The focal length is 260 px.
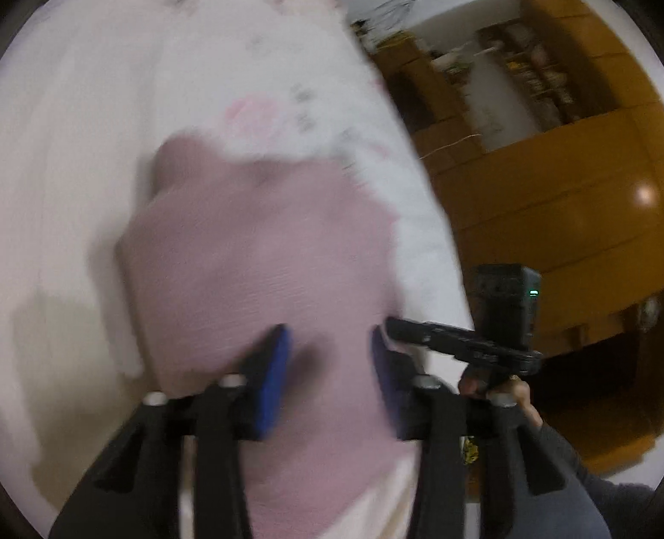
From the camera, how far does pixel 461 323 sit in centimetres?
50.3

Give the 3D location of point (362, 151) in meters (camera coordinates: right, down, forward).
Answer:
(0.043, -0.166, 0.343)

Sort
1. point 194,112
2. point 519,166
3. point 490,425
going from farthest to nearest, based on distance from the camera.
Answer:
point 519,166
point 194,112
point 490,425

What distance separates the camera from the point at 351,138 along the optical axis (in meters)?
0.330

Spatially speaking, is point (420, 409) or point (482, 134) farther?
point (482, 134)

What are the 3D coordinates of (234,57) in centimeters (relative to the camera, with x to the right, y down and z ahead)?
(-10.4, -22.8, 19.9)

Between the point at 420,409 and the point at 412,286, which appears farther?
the point at 412,286

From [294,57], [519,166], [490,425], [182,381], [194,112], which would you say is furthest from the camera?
[519,166]

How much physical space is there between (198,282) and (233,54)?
264mm

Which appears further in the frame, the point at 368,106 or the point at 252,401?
the point at 368,106

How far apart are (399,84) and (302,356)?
1898mm

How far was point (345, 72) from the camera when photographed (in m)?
0.435

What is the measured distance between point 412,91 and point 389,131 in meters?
1.306

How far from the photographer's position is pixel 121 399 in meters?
0.083

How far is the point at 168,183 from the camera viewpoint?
0.117 m

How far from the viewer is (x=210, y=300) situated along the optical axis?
0.100 metres

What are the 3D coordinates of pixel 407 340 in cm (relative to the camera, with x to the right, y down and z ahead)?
(6.2, 5.8, 20.4)

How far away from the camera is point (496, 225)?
48.33 inches

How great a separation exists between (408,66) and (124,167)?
1.940 meters

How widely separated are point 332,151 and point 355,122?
13.1cm

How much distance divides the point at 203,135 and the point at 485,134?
2.151m

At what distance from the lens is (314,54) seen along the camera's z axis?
34.4 centimetres

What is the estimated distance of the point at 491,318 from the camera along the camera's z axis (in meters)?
0.241
